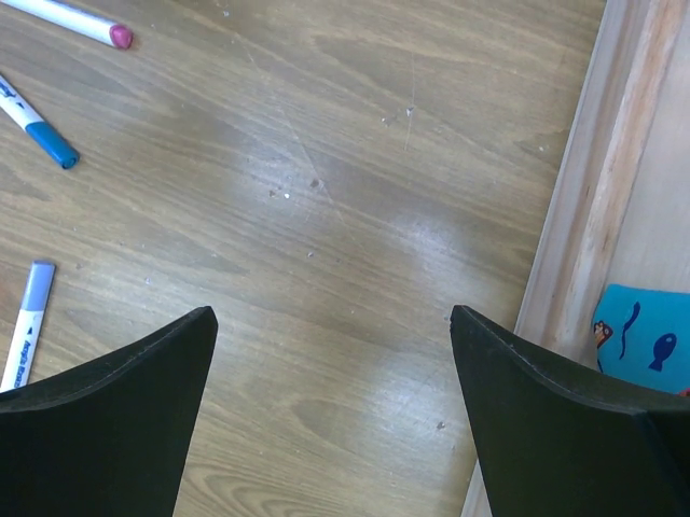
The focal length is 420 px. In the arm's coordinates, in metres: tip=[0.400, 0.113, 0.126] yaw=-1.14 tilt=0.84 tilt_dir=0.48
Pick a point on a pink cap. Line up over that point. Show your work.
Pink cap: pixel (121, 35)
Where the gripper would land: (346, 287)
Offset right in the picture ~ -0.130 m
Offset up in the picture ~ 0.151 m
Picture right, in the arm's axes = (cos(yaw), sin(yaw)) = (cos(-1.14), sin(-1.14)) = (0.418, -0.909)
Picture up, in the arm's axes = (-sin(yaw), cos(yaw)) = (0.909, 0.418)
Move = offset right * picture right + offset up * picture up = -0.130 * (0.418, -0.909) + 0.151 * (0.909, 0.418) = (0.083, 0.181) m
Goal = tip + move = (0.400, 0.113) + (0.083, 0.181) = (0.483, 0.294) m
Length of the move = sqrt(0.083**2 + 0.181**2) = 0.199 m
Lined up before the move (within 0.02 m)? 0.199 >= 0.02, so no
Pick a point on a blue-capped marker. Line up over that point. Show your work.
Blue-capped marker: pixel (35, 121)
Where the gripper would land: (346, 287)
Offset right in the picture ~ -0.186 m
Offset up in the picture ~ 0.103 m
Picture right, in the arm's axes = (cos(yaw), sin(yaw)) = (cos(-1.14), sin(-1.14)) = (0.418, -0.909)
Picture up, in the arm's axes = (-sin(yaw), cos(yaw)) = (0.909, 0.418)
Move = offset right * picture right + offset up * picture up = -0.186 * (0.418, -0.909) + 0.103 * (0.909, 0.418) = (0.016, 0.212) m
Goal = tip + move = (0.400, 0.113) + (0.016, 0.212) = (0.416, 0.325) m
Length of the move = sqrt(0.016**2 + 0.212**2) = 0.213 m
Lined up before the move (within 0.02 m)? 0.213 >= 0.02, so no
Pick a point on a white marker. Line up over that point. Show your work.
White marker: pixel (19, 358)
Where the gripper would land: (346, 287)
Offset right in the picture ~ -0.206 m
Offset up in the picture ~ -0.043 m
Picture right, in the arm's axes = (cos(yaw), sin(yaw)) = (cos(-1.14), sin(-1.14)) = (0.418, -0.909)
Picture up, in the arm's axes = (-sin(yaw), cos(yaw)) = (0.909, 0.418)
Move = offset right * picture right + offset up * picture up = -0.206 * (0.418, -0.909) + (-0.043) * (0.909, 0.418) = (-0.125, 0.169) m
Goal = tip + move = (0.400, 0.113) + (-0.125, 0.169) = (0.275, 0.282) m
Length of the move = sqrt((-0.125)**2 + 0.169**2) = 0.210 m
Lined up before the move (within 0.02 m)? 0.210 >= 0.02, so no
